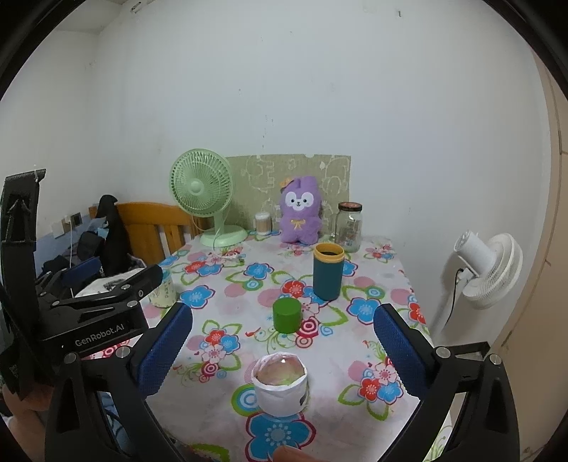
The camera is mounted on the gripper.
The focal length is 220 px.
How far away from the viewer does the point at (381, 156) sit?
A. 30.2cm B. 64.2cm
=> B. 64.2cm
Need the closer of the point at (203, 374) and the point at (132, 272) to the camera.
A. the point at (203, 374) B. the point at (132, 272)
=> A. the point at (203, 374)
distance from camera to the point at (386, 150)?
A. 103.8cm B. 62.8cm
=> B. 62.8cm
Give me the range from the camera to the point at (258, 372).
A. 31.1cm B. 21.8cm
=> B. 21.8cm
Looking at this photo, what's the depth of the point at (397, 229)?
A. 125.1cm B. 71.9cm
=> B. 71.9cm
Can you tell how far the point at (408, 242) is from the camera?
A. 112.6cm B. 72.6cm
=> B. 72.6cm
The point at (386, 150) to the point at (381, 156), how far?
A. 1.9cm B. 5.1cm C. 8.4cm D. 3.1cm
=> D. 3.1cm
